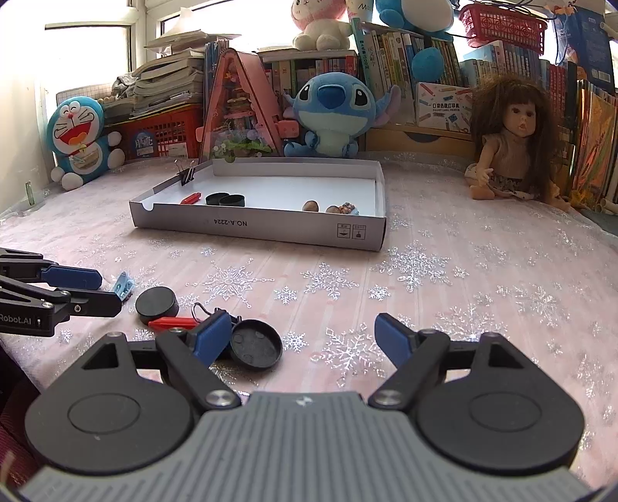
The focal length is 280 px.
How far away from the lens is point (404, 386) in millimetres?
61

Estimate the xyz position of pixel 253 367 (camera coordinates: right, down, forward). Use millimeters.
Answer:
(-29, 70, 153)

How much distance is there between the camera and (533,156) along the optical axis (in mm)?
368

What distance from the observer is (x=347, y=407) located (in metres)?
0.054

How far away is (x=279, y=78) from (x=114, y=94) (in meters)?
0.511

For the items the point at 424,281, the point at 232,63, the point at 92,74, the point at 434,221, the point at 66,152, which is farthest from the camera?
the point at 92,74

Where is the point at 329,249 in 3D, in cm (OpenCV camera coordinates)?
(2.3, 0.3, 27.4)

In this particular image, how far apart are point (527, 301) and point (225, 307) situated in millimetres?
250

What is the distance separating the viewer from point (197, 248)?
275 millimetres

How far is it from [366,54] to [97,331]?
2.137 ft

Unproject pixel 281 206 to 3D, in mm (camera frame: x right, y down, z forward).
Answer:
(-30, -51, 365)

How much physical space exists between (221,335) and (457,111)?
590 millimetres

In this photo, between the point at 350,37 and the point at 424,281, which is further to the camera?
the point at 350,37

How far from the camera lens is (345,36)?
0.527m

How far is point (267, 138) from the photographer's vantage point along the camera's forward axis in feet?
1.632

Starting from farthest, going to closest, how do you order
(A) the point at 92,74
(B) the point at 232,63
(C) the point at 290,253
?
(A) the point at 92,74 > (B) the point at 232,63 > (C) the point at 290,253

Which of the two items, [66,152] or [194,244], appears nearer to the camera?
[194,244]

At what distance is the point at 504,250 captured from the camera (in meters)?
0.259

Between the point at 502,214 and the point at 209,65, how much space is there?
65.5 centimetres

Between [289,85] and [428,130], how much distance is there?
1.032 ft

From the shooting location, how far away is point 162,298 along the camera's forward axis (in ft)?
0.639

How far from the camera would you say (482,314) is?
0.606ft

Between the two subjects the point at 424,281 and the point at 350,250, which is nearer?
the point at 424,281
